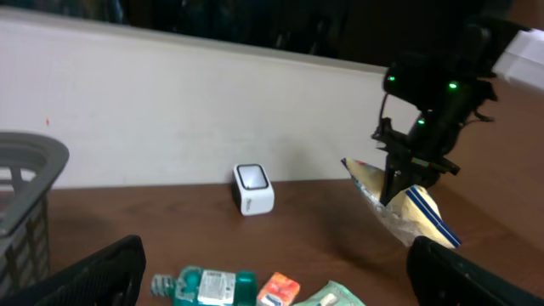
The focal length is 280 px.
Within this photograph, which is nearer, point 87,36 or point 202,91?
point 87,36

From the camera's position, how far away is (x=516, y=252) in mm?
759

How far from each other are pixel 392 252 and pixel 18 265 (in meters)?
0.679

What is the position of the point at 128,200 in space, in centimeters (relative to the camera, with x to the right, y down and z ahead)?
(-35.2, 11.3, 66.5)

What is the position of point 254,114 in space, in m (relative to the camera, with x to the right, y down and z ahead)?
(-0.052, -0.105, 0.740)

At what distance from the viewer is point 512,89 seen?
86.1cm

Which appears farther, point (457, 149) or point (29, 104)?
point (457, 149)

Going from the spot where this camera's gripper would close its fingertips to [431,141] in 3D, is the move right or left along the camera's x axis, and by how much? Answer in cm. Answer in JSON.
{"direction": "right", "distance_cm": 21.5}

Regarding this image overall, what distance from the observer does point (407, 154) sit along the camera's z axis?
0.374m

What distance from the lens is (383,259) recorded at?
63.8 centimetres

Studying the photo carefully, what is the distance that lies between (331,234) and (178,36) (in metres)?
0.592

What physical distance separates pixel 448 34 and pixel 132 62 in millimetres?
933

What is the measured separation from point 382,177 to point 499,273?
52.7 cm

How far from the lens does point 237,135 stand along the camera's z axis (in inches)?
29.60

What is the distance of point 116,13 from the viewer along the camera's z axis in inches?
22.47

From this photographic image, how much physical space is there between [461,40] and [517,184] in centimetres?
79.2

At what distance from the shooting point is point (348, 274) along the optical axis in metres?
0.583

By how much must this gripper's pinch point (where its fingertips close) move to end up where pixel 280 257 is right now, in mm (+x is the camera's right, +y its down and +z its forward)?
(14, 188, 495)

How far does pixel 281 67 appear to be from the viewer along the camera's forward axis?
0.706m

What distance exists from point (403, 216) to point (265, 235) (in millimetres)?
337

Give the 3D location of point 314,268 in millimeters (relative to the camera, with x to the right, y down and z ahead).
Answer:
(86, 242, 580)

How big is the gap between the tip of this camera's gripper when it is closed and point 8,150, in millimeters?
361

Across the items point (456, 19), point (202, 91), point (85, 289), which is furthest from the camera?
point (456, 19)

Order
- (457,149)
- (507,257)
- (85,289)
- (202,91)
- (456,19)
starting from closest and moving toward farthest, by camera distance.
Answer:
(85,289), (202,91), (507,257), (456,19), (457,149)

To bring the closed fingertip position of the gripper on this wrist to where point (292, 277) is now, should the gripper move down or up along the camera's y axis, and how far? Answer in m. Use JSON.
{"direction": "down", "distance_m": 0.213}

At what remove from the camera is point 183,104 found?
66.7 cm

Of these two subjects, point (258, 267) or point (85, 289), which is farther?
point (258, 267)
